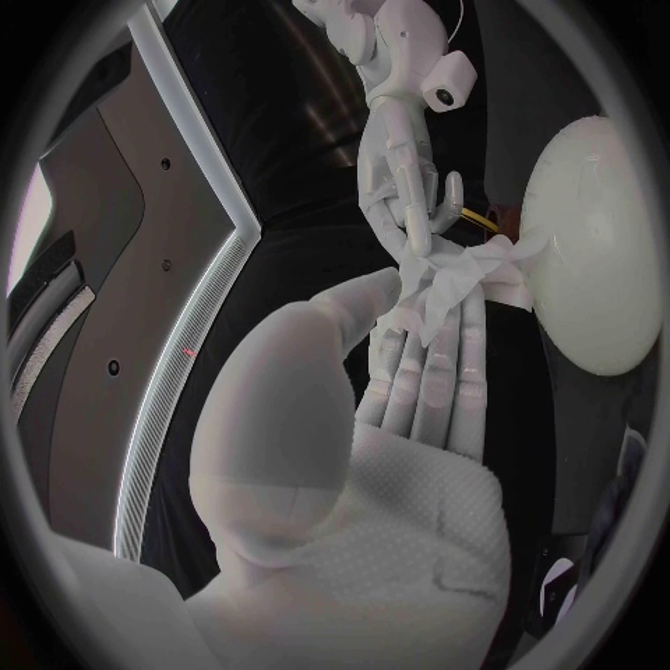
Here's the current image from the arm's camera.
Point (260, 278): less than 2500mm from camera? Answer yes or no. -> Yes
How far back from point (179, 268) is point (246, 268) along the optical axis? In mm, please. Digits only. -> 356
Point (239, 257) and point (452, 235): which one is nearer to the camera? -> point (452, 235)
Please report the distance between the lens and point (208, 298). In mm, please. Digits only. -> 1184
